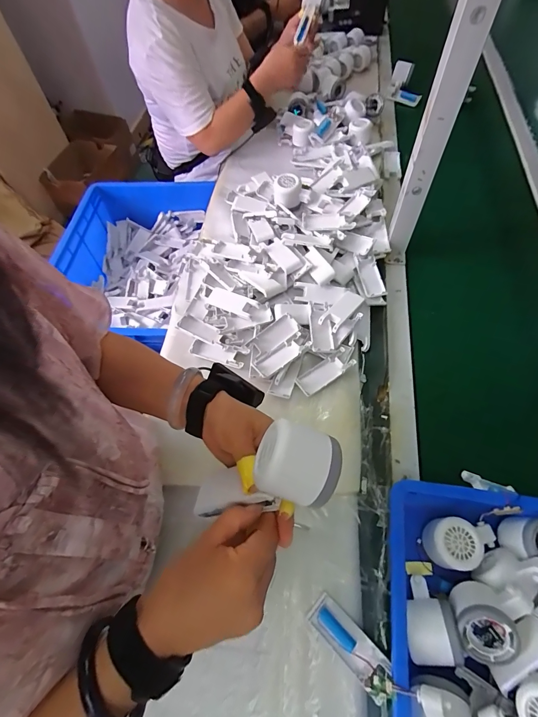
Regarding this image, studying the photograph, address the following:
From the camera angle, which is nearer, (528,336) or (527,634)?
(527,634)

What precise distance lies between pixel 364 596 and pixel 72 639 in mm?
344

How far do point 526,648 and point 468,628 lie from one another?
0.054 metres

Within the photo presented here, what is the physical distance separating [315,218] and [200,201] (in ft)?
1.542

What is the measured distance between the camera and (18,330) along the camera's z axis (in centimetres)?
24.5

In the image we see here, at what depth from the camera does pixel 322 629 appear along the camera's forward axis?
0.414 metres

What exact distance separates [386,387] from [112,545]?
0.451 m

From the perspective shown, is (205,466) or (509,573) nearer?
(509,573)

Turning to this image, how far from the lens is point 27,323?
0.252m

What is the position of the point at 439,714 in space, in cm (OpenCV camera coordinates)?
(16.2, 33.9, 32.5)

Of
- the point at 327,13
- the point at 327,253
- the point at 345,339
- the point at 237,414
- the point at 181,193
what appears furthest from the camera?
the point at 327,13

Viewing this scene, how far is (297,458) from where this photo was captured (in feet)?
0.880

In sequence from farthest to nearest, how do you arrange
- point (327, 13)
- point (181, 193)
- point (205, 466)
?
point (327, 13), point (181, 193), point (205, 466)

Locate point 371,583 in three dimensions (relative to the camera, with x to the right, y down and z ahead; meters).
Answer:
(0.134, 0.293, 0.443)

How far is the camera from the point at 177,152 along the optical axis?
0.996m

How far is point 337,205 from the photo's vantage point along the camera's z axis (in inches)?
27.80

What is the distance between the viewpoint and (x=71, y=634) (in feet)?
0.777

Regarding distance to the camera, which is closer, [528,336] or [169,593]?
[169,593]

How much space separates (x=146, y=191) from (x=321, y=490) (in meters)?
1.039

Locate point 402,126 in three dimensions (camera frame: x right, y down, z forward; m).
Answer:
(0.414, -0.718, 1.056)

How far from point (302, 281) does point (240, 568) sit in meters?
0.513

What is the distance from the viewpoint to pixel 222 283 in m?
0.645

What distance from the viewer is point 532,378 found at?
0.689 meters
